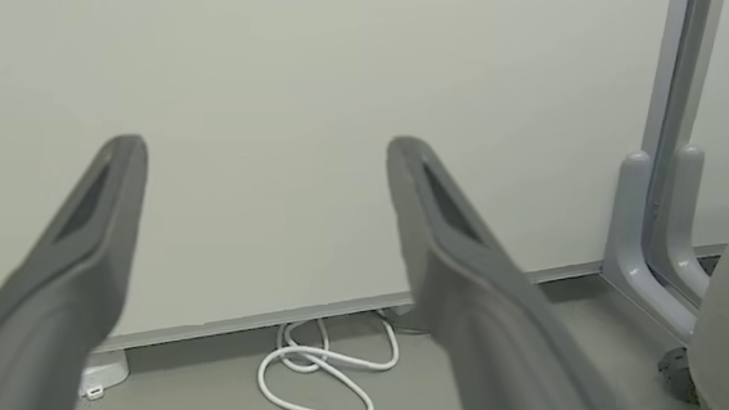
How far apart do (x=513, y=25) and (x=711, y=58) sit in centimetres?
28.3

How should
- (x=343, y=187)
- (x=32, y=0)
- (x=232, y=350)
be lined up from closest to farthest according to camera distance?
(x=32, y=0) → (x=343, y=187) → (x=232, y=350)

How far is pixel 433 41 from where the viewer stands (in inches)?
27.21

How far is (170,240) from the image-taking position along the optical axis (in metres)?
0.720

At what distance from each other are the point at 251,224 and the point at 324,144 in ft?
0.424

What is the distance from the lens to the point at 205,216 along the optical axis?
71.7 cm

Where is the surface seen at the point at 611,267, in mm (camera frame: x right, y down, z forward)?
(338, 83, 931)

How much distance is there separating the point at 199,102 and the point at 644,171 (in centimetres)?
58.5

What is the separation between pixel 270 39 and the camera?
2.080ft

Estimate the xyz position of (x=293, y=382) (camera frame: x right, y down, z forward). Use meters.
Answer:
(-0.090, 0.221, 0.822)

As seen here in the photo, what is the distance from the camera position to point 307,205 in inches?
29.55

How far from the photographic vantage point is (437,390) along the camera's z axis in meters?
0.828

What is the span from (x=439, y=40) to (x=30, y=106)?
0.441 m

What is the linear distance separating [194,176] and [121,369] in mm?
295

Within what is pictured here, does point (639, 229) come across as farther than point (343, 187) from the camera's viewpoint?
Yes

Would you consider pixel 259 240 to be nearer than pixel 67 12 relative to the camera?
No

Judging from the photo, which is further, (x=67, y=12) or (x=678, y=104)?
(x=678, y=104)

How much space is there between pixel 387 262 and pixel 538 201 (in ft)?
0.691

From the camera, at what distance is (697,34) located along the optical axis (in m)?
0.792

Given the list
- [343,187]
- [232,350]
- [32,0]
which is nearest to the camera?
[32,0]

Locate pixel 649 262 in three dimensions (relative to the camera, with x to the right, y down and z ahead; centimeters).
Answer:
(39.8, 7.7, 95.1)

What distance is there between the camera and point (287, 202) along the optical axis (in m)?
0.740

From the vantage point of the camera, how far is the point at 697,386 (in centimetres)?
68.2
